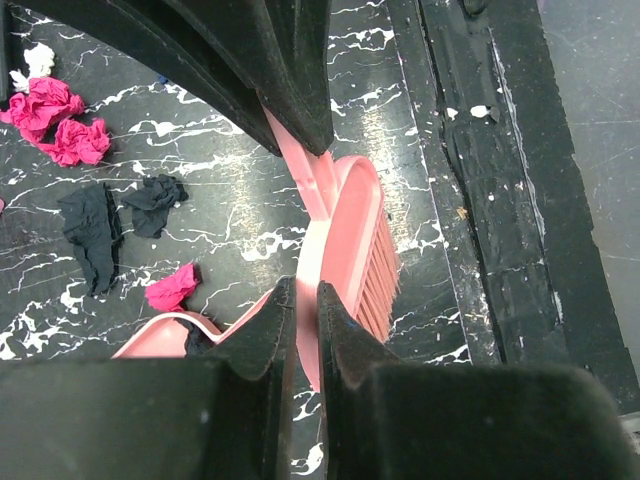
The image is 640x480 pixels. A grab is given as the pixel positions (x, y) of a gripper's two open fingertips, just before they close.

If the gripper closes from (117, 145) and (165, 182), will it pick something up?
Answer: No

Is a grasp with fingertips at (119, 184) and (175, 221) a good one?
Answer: Yes

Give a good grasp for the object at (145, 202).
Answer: [[133, 177], [181, 218]]

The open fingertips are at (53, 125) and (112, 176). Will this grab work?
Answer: No

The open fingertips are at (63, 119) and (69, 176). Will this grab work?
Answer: No

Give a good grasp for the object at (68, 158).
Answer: [[54, 175], [110, 110]]

